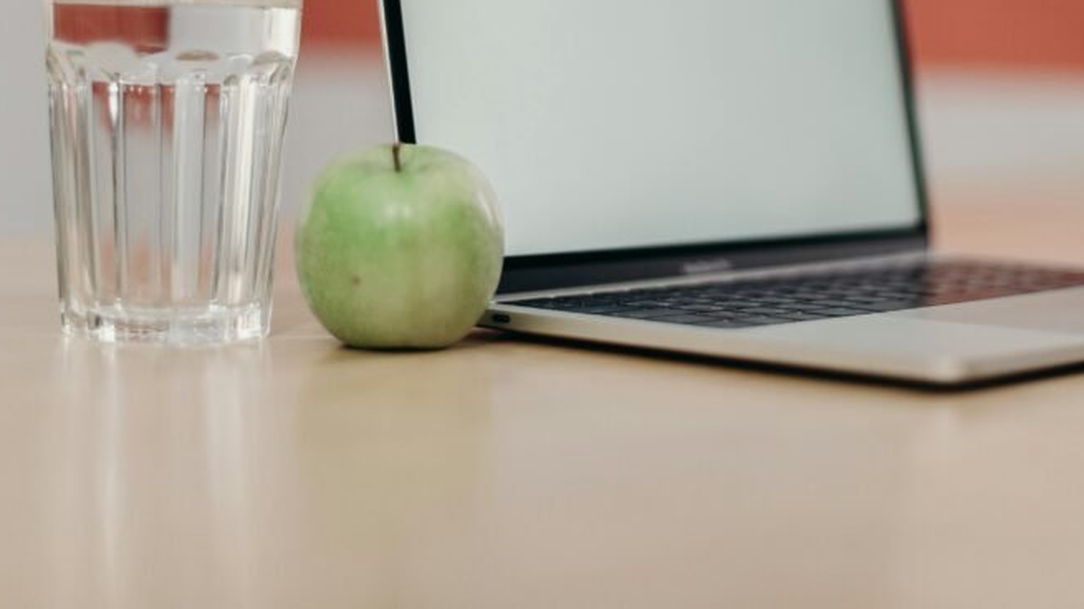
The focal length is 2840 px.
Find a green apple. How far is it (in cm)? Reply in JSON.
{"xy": [399, 247], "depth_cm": 94.1}
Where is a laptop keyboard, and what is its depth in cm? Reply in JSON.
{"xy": [820, 295], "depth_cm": 105.4}
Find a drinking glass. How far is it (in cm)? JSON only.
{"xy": [169, 113], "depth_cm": 97.6}
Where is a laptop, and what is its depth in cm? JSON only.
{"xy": [700, 70], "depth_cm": 117.3}
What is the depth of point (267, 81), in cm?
99.5
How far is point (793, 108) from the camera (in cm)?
122.1
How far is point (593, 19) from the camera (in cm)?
112.0
